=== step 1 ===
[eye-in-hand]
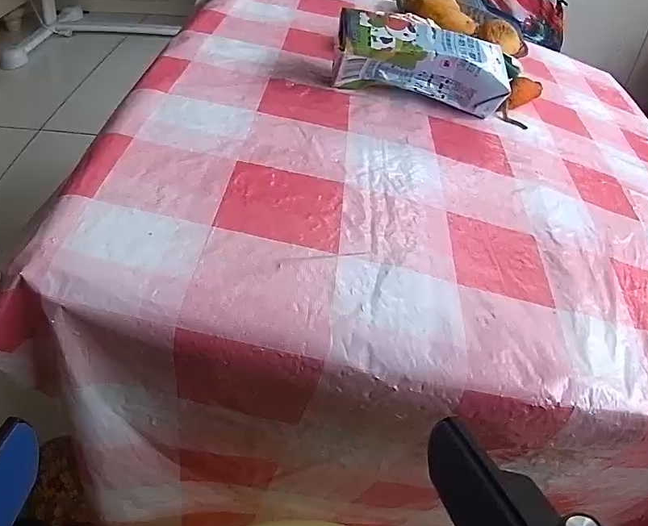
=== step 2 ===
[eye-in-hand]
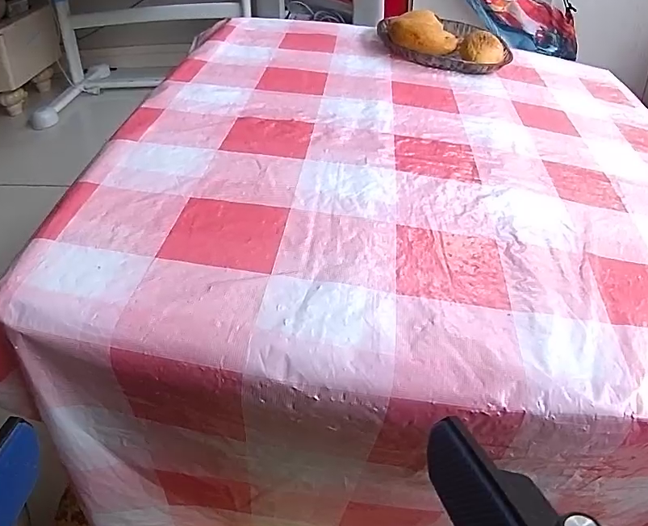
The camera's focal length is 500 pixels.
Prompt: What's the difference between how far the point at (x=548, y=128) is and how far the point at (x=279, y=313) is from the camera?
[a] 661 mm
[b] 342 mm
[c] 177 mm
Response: [c]

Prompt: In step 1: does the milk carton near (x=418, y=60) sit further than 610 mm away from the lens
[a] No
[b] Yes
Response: [a]

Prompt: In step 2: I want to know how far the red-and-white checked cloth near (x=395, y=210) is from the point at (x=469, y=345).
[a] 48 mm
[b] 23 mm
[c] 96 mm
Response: [c]

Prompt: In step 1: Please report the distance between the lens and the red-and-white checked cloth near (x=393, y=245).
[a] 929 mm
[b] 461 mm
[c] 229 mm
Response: [c]

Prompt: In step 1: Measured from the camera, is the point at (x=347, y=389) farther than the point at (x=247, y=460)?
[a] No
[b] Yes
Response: [a]

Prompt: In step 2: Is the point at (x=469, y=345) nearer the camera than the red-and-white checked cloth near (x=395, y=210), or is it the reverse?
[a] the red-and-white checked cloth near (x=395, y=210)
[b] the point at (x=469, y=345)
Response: [b]

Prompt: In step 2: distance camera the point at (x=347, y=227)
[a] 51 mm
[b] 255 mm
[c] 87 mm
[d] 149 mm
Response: [b]

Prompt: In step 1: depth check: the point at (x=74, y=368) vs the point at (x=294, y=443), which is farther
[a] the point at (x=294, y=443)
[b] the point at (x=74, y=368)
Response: [a]

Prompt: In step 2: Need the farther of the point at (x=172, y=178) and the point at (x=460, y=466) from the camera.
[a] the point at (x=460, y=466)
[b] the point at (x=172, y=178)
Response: [b]

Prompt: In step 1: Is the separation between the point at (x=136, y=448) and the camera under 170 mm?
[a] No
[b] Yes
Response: [a]

